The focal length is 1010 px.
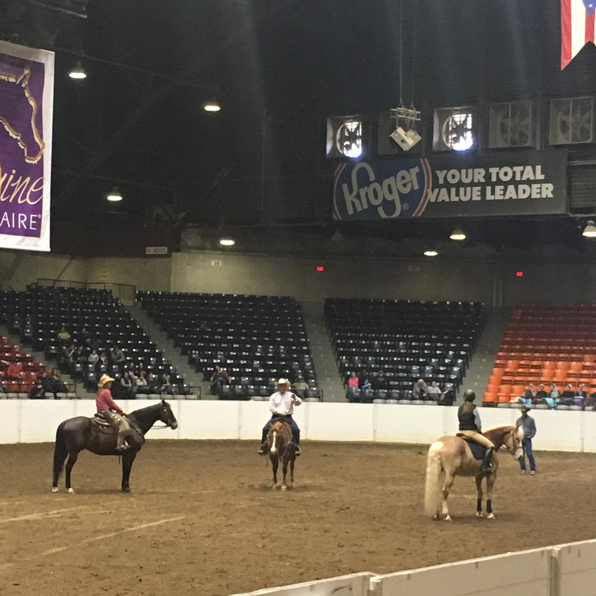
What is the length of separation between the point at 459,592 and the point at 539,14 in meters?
25.3

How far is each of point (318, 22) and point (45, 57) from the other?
42.2 feet

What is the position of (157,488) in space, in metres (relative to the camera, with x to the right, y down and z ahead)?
(-2.24, 3.05, 16.23)

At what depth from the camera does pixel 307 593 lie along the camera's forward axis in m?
4.64

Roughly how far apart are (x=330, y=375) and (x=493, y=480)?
60.9 ft

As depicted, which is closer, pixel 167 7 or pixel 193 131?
pixel 167 7

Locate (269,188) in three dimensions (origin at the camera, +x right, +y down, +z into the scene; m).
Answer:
(-0.90, -3.52, 32.62)

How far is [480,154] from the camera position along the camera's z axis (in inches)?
1120

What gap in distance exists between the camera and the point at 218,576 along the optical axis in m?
9.46

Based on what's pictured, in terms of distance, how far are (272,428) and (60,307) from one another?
16.9m

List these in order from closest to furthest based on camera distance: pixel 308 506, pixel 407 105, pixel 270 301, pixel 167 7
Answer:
1. pixel 308 506
2. pixel 167 7
3. pixel 407 105
4. pixel 270 301

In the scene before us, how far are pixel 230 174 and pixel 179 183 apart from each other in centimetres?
254

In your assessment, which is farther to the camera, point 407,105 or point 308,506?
point 407,105

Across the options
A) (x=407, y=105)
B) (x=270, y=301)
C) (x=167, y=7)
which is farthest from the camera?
(x=270, y=301)

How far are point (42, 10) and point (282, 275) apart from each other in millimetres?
19733

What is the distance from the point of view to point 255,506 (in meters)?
14.5

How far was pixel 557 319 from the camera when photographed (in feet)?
112

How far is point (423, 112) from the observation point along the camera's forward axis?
2964 cm

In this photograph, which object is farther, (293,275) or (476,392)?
(293,275)

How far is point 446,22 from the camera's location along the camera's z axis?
1131 inches

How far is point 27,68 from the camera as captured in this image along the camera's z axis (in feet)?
51.4

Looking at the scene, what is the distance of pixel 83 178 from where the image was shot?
107 feet

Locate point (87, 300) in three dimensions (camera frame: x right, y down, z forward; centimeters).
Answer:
(-689, 9, 3316)
